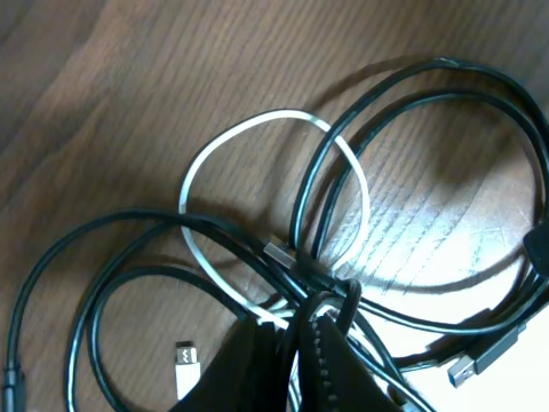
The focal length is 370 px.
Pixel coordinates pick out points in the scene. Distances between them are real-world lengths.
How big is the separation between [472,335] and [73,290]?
188 mm

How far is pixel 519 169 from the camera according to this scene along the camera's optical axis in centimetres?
17.6

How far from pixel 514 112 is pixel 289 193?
112mm

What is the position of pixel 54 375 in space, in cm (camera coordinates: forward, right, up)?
(16.8, -9.8, -7.6)

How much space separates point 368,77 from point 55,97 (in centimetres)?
13.8

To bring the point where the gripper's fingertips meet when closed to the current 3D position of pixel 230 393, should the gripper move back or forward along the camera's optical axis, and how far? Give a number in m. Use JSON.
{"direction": "back", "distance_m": 0.035}

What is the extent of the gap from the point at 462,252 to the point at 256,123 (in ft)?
0.380

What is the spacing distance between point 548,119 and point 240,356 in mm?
188

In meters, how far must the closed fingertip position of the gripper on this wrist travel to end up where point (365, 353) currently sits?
0.090

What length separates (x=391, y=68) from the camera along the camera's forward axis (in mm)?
170

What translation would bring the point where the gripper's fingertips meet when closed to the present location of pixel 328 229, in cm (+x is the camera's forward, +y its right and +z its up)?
(7.7, 2.3, 2.3)

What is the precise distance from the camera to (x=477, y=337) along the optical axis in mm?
178

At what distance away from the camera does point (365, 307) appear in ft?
0.559

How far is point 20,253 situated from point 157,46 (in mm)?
108

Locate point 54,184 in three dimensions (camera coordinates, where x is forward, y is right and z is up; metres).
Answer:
(0.164, -0.095, 0.009)

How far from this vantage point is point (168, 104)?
6.48 inches

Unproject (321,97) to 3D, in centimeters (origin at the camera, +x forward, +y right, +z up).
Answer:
(16.9, 2.2, 4.9)

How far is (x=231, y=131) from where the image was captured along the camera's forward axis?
166mm

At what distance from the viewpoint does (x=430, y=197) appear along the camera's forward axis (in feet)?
0.571

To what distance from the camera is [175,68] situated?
0.164m

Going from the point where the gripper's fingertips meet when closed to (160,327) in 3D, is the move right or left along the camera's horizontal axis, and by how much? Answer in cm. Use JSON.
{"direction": "left", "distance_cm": 5.4}

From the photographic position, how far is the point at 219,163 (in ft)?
0.549
